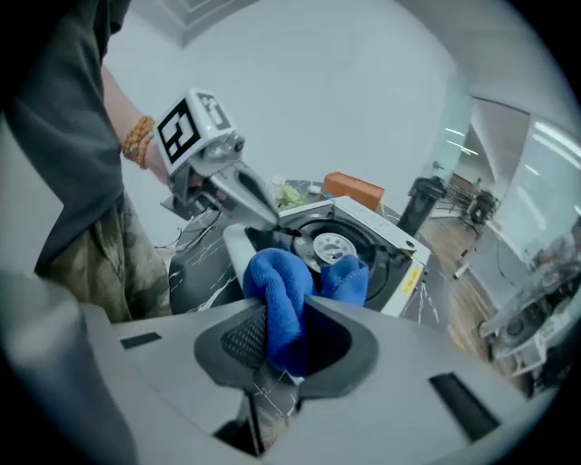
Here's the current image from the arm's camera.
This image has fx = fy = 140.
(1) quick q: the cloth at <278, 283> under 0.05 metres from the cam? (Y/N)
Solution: N
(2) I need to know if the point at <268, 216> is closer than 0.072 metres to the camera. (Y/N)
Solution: N
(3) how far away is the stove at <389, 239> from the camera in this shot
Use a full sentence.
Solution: The image puts the stove at <389, 239> at a depth of 0.233 metres.
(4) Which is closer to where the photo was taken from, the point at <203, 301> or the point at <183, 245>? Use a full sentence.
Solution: Comparing the point at <203, 301> and the point at <183, 245>, the smaller distance from the camera belongs to the point at <203, 301>.
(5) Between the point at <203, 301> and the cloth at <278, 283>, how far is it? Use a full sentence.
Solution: The distance separating the cloth at <278, 283> and the point at <203, 301> is roughly 0.189 metres.
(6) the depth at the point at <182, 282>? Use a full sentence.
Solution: The camera is separated from the point at <182, 282> by 0.214 metres.
